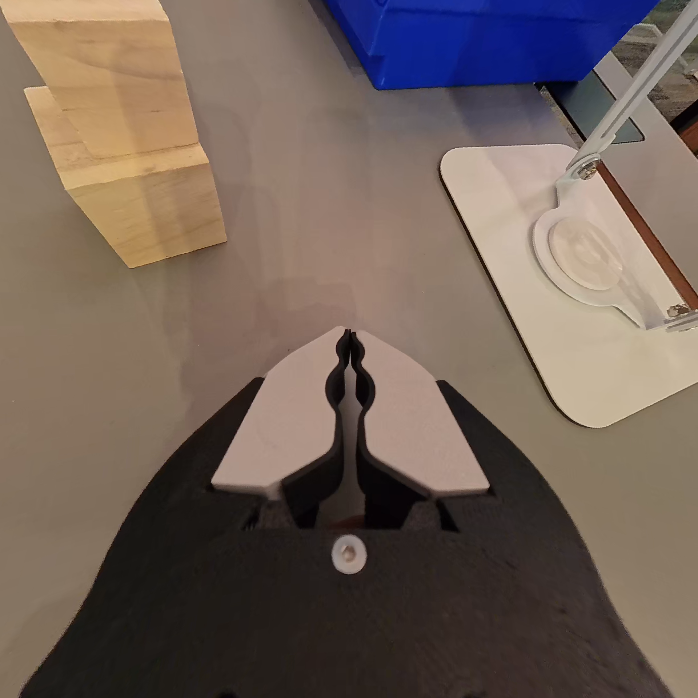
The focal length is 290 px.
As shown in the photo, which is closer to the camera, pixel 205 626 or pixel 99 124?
pixel 205 626

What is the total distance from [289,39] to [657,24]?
4.329 m

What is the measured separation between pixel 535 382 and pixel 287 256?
17.3 centimetres

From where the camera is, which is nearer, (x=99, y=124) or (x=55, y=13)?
(x=55, y=13)

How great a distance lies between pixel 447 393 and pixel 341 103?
247 mm

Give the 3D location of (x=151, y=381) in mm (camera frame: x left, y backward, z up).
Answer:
(92, -136, -15)

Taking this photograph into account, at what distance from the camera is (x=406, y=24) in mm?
199

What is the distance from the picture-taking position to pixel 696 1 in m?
0.140

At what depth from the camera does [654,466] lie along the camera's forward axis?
0.185m

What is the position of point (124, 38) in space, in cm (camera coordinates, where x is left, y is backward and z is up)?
(6.5, -8.5, 9.1)

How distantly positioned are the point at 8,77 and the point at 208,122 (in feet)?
0.346

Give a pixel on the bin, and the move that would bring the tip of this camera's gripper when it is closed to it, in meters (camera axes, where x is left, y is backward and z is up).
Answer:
[472,41], offset (-0.097, -0.085, 0.234)

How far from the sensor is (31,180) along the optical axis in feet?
0.499

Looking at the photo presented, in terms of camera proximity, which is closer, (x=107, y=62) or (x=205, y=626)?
(x=205, y=626)

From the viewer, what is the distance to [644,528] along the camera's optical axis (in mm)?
170

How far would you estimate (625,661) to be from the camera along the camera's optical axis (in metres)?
0.043

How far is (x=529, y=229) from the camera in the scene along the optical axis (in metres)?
0.224

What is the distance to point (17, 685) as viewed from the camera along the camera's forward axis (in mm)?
98
